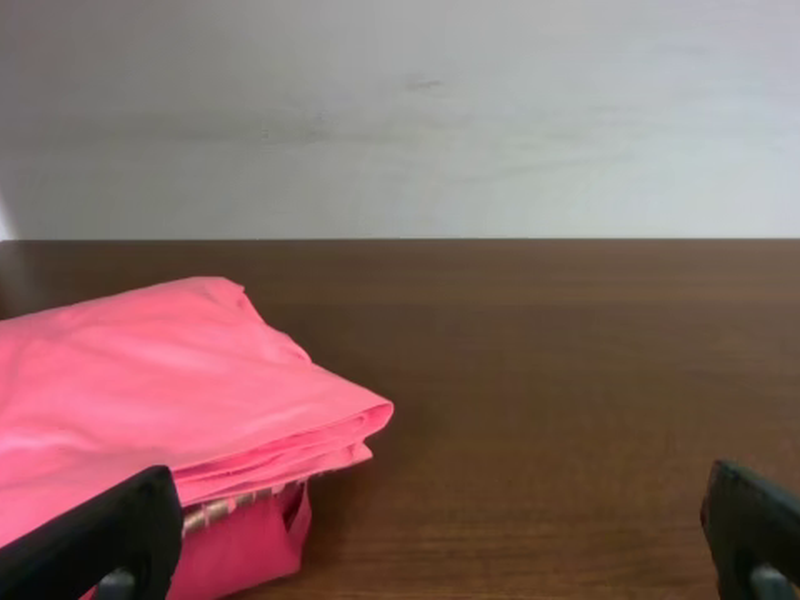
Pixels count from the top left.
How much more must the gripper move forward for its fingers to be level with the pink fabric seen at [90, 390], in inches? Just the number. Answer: 5.9
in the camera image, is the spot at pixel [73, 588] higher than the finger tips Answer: no
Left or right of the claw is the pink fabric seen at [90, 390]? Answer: left
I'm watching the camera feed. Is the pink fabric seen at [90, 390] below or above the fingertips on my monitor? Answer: above
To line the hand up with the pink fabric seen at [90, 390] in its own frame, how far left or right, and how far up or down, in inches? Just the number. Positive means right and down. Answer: [-7.0, 3.4]
